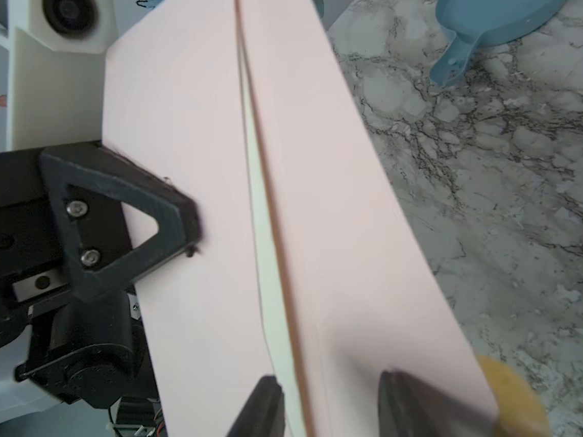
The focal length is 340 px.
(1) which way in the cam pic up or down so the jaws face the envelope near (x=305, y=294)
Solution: up
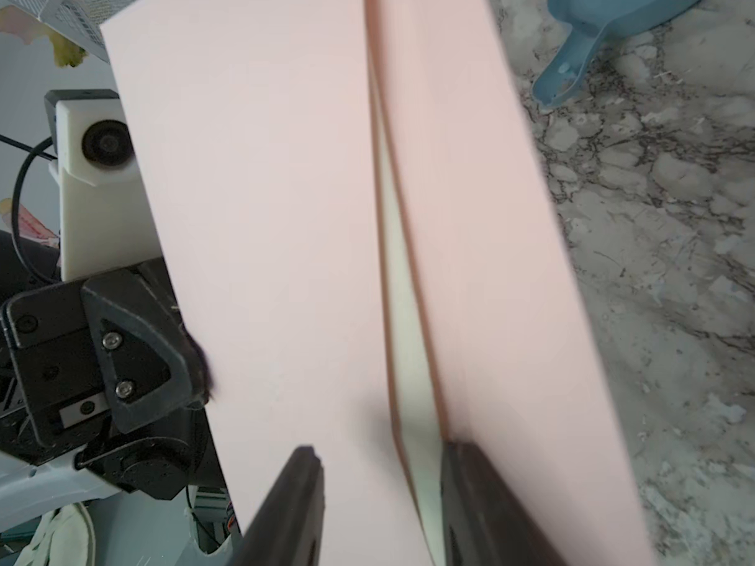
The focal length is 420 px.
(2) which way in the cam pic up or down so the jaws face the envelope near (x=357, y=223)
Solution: up
